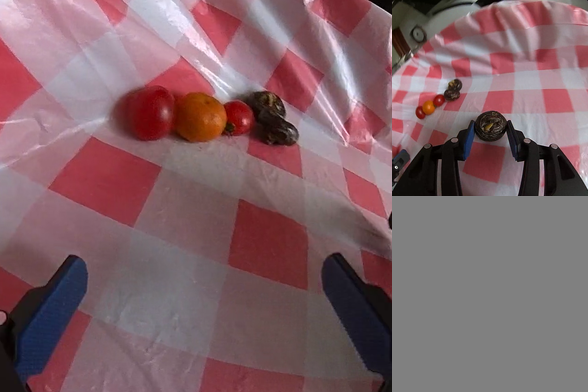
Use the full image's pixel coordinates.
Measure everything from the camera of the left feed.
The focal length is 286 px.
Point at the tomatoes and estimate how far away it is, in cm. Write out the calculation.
Location: (151, 112)
Edge pixels: (150, 86), (150, 140)
Apparent size = 140 - 86 = 54 px
Physical size: about 3.8 cm
Depth = focal length * physical size / apparent size = 286 * 3.8 / 54 = 20.1 cm
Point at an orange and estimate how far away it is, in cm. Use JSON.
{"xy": [201, 117], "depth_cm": 20.7}
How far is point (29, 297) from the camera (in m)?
0.074
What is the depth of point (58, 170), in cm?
16.0
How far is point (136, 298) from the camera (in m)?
0.126
